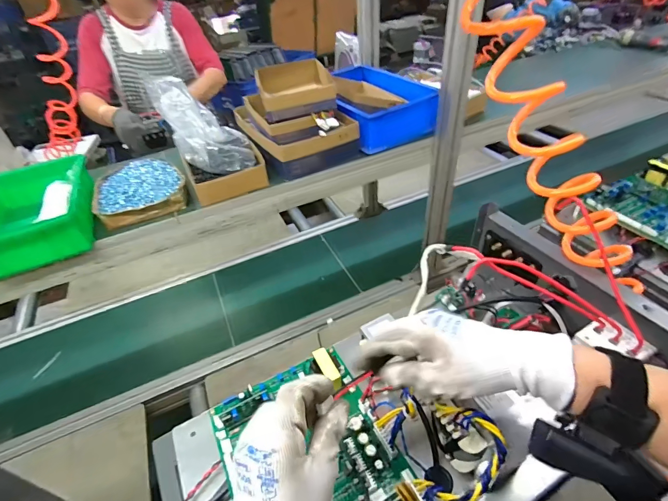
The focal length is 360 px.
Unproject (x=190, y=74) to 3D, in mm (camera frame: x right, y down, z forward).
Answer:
(-559, -684, 1381)

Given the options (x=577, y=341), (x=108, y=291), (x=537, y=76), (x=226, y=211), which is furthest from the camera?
(x=537, y=76)

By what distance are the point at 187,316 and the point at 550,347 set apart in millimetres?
1089

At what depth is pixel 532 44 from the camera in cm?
194.4

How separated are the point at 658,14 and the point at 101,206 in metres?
2.880

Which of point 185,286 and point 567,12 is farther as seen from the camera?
point 567,12

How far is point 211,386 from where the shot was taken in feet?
2.723

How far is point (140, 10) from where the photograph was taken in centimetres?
124.6

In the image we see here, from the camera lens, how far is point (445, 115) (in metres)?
0.722

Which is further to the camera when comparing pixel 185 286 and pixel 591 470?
pixel 185 286

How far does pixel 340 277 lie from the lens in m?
1.061

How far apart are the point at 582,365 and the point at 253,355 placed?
2.422ft

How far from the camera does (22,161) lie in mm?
1612

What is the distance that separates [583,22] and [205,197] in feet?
7.749

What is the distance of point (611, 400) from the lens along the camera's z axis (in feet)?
0.802

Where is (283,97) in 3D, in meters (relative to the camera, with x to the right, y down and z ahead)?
(-0.093, -0.280, 0.651)

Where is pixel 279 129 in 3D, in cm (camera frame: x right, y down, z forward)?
(-10.1, -22.4, 66.1)

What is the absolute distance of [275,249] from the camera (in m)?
1.192

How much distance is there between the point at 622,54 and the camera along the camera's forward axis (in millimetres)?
1291

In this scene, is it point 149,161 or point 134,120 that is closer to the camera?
point 149,161

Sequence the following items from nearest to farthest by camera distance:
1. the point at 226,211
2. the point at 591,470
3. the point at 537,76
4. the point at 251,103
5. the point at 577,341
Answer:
the point at 591,470 → the point at 577,341 → the point at 226,211 → the point at 251,103 → the point at 537,76

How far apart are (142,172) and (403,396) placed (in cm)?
63.3
